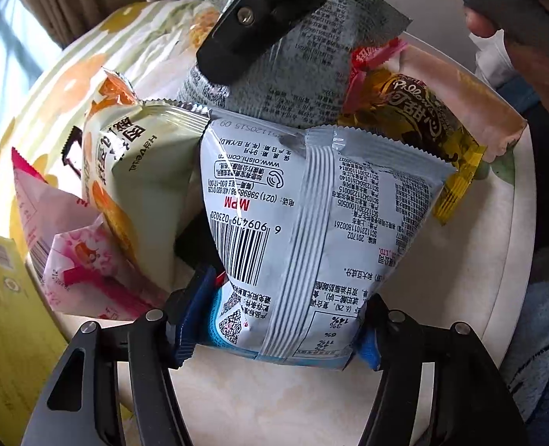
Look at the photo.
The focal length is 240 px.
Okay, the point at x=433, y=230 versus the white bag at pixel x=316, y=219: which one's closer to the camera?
the white bag at pixel x=316, y=219

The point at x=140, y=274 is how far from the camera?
approximately 11.4 centimeters

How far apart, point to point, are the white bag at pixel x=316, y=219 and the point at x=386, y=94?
approximately 12.5 centimeters

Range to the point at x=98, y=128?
approximately 7.7 centimeters

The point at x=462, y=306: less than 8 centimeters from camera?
no

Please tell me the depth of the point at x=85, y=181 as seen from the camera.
approximately 9.7 centimeters

